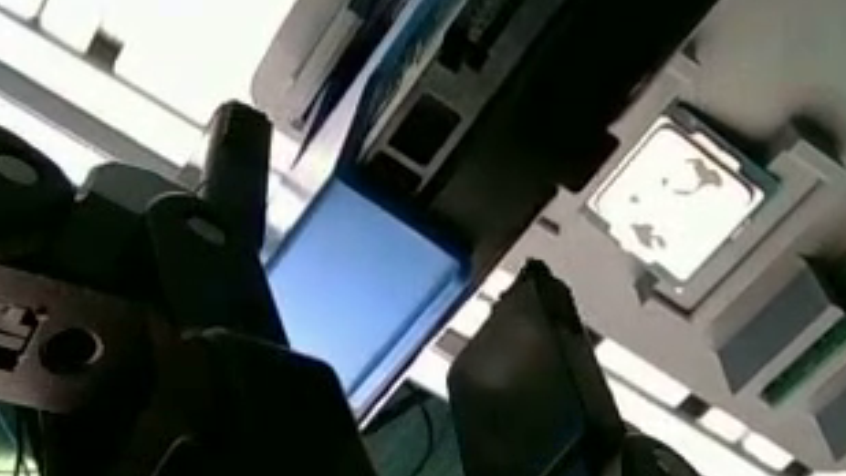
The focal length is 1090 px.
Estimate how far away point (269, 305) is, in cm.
11.1
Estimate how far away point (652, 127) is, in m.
0.269
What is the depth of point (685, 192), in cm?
27.2
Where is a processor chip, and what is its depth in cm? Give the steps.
Position in the image: (677, 201)
Opposite edges: (624, 249), (723, 150)
Span in the image = sqrt((723 - 624)**2 + (249 - 150)**2) = 140 px
Actual span ~ 3.4 cm
Distance = focal length * actual span / span in the image = 1090 * 3.4 / 140 = 26.5 cm
